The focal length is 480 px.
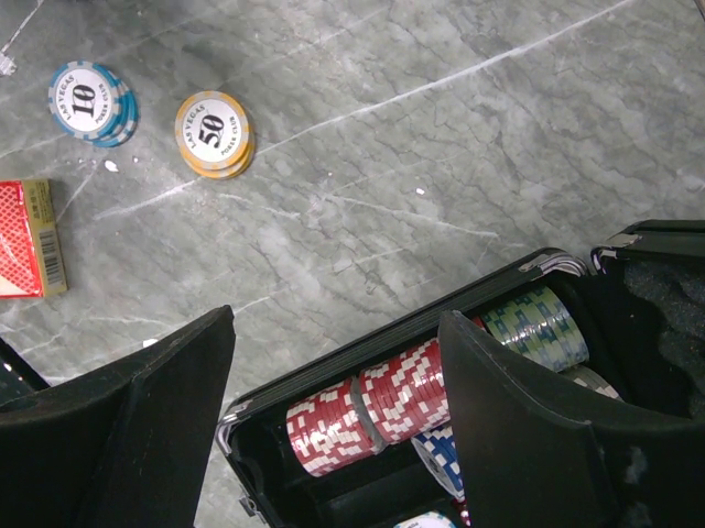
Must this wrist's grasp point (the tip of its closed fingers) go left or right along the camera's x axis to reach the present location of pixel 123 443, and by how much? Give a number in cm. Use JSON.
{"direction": "left", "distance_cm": 3.2}

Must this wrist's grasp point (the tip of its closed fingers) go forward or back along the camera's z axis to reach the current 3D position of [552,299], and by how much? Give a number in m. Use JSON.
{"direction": "forward", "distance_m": 0.068}

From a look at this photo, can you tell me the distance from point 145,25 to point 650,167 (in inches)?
10.59

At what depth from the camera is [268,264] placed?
0.27 meters

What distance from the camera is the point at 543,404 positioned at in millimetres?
76

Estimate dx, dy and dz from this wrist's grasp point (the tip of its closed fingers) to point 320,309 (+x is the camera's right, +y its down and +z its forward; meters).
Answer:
(-0.013, 0.008, 0.121)

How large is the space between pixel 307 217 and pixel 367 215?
0.03m

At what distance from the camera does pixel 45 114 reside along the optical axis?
26.4 centimetres

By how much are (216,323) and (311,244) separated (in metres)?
0.14

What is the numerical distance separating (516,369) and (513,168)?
0.17 metres

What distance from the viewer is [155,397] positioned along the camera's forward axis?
3.58 inches

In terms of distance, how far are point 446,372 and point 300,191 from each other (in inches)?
5.97

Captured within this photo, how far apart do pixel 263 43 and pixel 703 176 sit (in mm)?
231

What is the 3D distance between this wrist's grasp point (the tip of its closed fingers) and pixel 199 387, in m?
0.05

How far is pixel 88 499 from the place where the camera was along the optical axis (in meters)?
0.07

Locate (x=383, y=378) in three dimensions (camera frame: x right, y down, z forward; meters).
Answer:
(0.015, 0.056, 0.233)

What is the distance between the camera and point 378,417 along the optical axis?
0.749ft

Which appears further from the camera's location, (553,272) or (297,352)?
(297,352)

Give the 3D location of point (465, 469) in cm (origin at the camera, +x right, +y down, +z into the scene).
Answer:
(2.7, 4.9, 11.3)

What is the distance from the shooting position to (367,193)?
0.836ft

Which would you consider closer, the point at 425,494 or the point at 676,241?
the point at 676,241

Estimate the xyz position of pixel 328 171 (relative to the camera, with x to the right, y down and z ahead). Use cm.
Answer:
(-1.3, -4.9, 25.4)

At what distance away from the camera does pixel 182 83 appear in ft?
0.83

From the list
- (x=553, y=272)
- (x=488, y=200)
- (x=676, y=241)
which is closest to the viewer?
(x=676, y=241)

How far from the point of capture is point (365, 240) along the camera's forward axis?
0.853ft

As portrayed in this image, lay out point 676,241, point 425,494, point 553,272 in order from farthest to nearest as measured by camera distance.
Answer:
point 425,494 → point 553,272 → point 676,241

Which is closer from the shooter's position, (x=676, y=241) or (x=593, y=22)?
(x=676, y=241)
